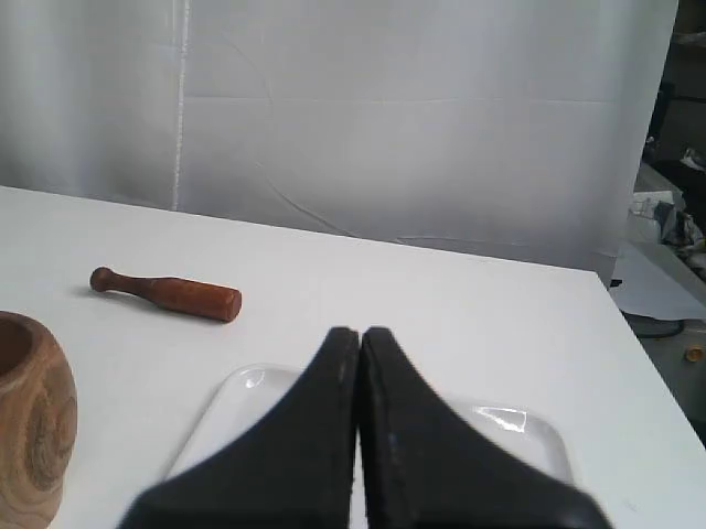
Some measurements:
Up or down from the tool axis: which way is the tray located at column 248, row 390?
Move the gripper down.
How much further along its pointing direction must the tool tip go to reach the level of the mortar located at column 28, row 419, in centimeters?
Something like 11.2 cm.
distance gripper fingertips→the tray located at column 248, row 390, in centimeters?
The gap is 33.2 cm.
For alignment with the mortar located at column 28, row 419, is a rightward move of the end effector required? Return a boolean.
False
